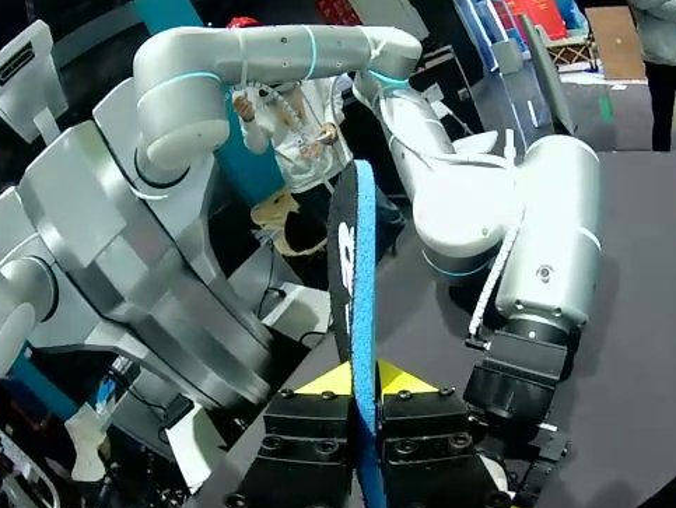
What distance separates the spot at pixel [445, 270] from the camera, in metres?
about 0.340 m

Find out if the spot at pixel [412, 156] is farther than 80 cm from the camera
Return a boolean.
false

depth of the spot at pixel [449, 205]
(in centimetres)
about 28.1 cm

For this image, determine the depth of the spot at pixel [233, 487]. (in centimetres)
about 34.0 cm

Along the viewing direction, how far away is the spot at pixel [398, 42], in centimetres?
about 42.0 cm

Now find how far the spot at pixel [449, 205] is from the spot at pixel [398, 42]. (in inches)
about 13.9 in

